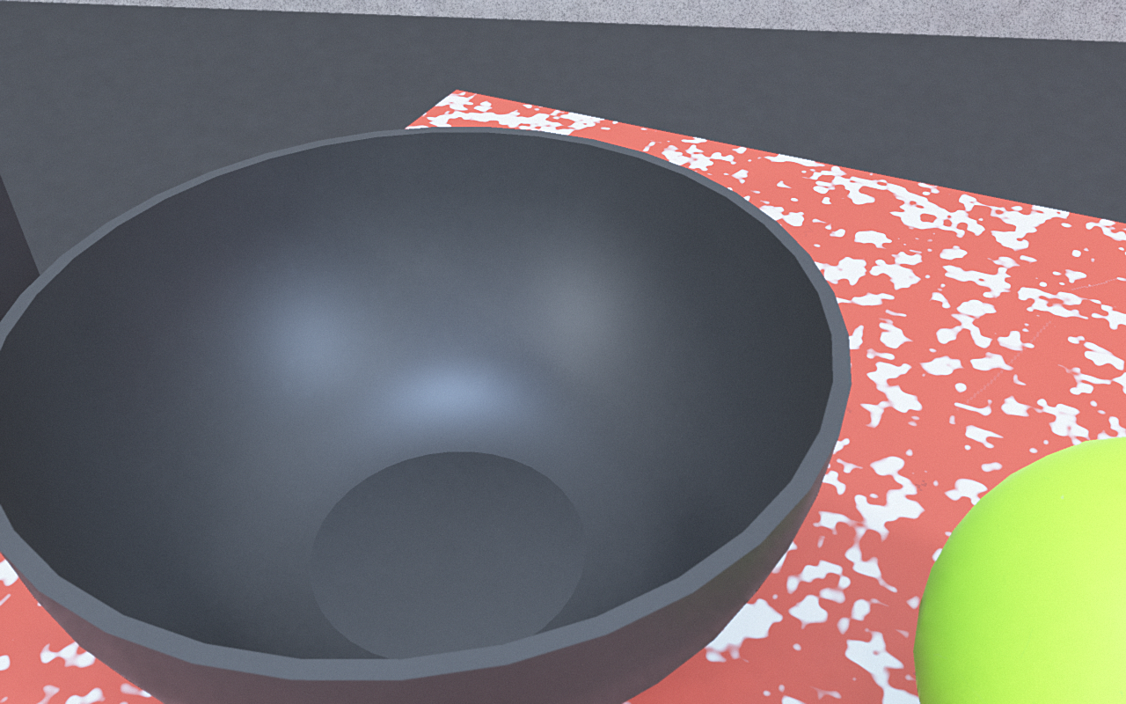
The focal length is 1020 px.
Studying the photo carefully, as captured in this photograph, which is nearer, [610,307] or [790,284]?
[790,284]

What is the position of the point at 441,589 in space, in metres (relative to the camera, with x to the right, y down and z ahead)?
(-0.025, 0.050, 0.213)

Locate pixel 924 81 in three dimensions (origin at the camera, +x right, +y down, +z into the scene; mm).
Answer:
(946, -708, 2675)

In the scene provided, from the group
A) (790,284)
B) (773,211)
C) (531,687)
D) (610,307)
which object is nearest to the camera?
(531,687)

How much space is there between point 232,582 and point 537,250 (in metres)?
0.103

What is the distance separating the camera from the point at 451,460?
0.243 meters

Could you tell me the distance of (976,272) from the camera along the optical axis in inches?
12.22

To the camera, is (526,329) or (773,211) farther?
(773,211)

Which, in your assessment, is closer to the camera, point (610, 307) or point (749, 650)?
point (749, 650)

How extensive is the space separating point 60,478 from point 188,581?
0.105 feet

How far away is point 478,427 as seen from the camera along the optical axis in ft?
0.819

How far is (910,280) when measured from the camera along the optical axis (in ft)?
1.009

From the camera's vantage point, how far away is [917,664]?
0.166 m

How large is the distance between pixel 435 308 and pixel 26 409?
0.099 meters

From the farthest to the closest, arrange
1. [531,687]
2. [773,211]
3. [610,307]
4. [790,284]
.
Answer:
[773,211]
[610,307]
[790,284]
[531,687]

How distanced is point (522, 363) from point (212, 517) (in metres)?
0.081

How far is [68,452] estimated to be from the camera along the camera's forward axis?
0.626 ft

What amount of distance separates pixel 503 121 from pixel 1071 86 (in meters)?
2.680

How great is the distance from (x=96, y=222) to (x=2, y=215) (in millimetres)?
1671

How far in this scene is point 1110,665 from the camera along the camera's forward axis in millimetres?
131

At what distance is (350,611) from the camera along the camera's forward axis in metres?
0.209

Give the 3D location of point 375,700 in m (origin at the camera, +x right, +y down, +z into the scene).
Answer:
(-0.023, 0.044, 0.128)

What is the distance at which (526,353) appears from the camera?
9.98 inches
